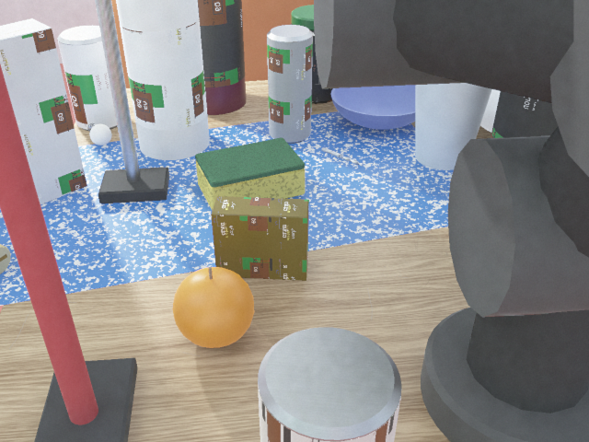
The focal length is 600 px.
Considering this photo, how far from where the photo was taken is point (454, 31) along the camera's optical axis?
29.4 centimetres

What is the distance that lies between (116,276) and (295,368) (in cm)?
28.2

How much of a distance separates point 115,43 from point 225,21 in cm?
22.9

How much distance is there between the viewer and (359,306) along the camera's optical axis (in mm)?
514

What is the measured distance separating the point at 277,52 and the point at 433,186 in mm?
231

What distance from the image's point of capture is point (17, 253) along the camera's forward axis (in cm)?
31.4

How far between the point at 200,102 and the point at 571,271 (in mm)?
500

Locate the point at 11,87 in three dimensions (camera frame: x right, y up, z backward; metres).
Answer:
(-0.272, 0.128, -0.566)

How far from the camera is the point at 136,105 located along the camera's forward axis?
69.6 cm

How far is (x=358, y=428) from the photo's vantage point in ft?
0.942

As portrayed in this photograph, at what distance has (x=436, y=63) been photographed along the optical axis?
1.061ft

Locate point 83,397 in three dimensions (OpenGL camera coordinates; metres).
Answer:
(-0.136, -0.114, -0.383)

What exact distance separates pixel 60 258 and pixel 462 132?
43.9cm

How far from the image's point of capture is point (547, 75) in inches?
10.12

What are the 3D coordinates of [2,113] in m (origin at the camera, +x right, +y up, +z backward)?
(-0.134, 0.049, -0.271)

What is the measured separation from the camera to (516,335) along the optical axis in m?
0.361

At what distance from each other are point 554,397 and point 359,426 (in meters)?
0.156

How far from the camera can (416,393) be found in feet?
1.442
